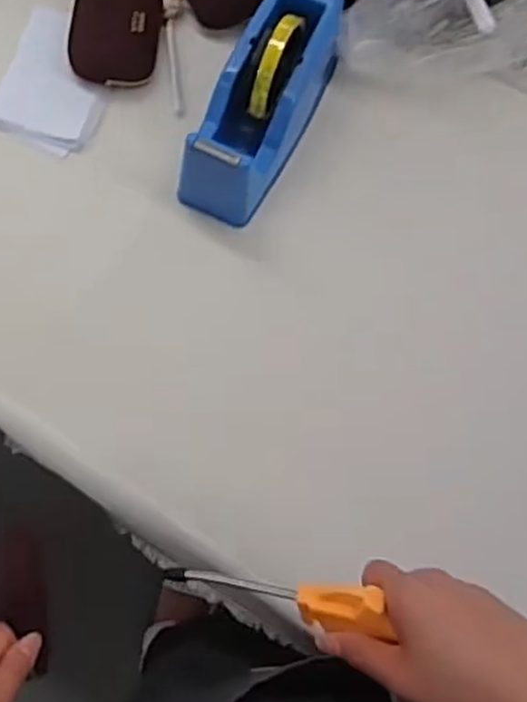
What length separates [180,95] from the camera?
0.659m

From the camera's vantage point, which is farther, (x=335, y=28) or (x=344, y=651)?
(x=335, y=28)

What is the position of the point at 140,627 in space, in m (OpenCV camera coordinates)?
(-0.228, 0.496, 1.286)

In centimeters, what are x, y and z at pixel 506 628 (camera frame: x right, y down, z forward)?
(12.9, 15.0, 41.3)

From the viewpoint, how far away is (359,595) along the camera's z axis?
17.02 inches

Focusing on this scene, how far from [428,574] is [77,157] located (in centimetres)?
45.8

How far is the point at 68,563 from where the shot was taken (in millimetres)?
1259

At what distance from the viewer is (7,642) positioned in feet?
1.479

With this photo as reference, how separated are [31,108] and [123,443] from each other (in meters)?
0.323

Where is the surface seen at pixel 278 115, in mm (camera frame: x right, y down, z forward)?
(11, -198, 592)

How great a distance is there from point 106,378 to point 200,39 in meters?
0.341

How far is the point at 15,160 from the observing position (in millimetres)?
639

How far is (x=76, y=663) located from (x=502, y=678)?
1039 mm

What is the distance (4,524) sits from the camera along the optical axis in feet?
4.070

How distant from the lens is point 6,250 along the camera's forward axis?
24.97 inches

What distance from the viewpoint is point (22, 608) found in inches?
48.69

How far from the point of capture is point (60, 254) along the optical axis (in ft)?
2.084

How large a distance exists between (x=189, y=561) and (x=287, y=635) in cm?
9.7
